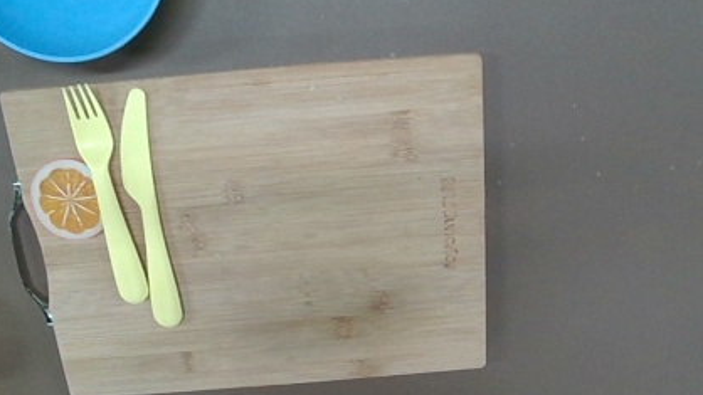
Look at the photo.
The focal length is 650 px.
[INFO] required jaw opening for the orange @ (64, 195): 4 centimeters
